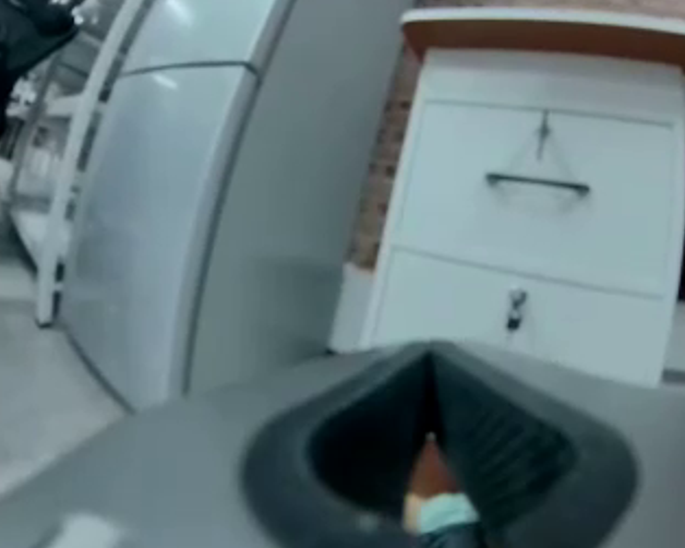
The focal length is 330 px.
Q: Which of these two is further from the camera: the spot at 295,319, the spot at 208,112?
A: The spot at 295,319 is deeper.
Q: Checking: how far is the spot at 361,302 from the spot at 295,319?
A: I'd say 0.238 m.
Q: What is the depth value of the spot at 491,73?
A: Roughly 0.309 m.
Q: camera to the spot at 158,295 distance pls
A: Roughly 0.561 m from the viewpoint.
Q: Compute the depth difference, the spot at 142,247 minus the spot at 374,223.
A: Estimated -0.414 m.
